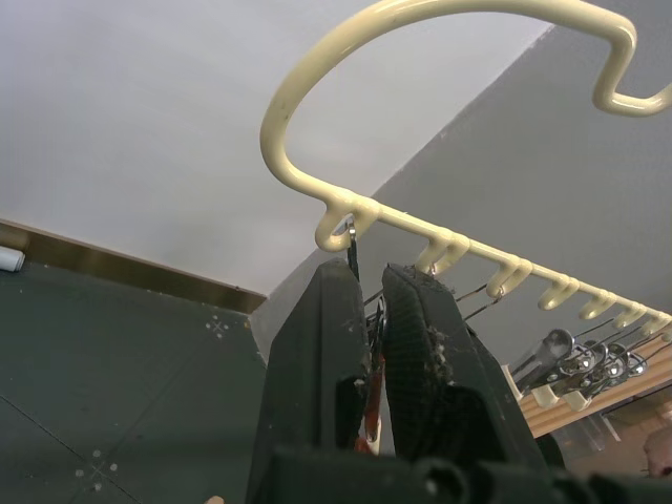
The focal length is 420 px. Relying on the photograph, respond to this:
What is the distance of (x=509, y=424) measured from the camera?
62mm

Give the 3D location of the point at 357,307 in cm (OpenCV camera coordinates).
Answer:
(0.4, 1.0, 7.6)

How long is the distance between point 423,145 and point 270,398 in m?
1.010

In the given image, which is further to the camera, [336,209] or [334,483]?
[336,209]

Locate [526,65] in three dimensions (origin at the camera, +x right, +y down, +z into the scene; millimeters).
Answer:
(388, -376, 836)

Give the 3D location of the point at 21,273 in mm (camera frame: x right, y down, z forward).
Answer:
(-715, 54, 922)

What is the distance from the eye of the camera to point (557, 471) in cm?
5.3

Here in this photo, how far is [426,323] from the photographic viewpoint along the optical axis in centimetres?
7.3

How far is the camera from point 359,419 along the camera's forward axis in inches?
2.54

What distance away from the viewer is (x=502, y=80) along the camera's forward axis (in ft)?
2.825

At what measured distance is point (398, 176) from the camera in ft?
3.270

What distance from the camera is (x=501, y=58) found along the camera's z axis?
90.9 centimetres

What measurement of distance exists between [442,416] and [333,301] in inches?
1.04

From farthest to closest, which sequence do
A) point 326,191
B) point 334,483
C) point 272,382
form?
point 326,191, point 272,382, point 334,483

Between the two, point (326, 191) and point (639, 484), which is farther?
point (326, 191)

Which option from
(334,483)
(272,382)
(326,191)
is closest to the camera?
(334,483)

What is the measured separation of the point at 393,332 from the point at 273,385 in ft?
0.088

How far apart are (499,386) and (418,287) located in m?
0.024

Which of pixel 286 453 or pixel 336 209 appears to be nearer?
pixel 286 453

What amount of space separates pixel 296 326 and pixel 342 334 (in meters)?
0.011

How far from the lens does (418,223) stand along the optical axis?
137 mm

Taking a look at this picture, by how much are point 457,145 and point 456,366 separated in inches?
35.69

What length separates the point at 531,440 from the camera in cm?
6.2
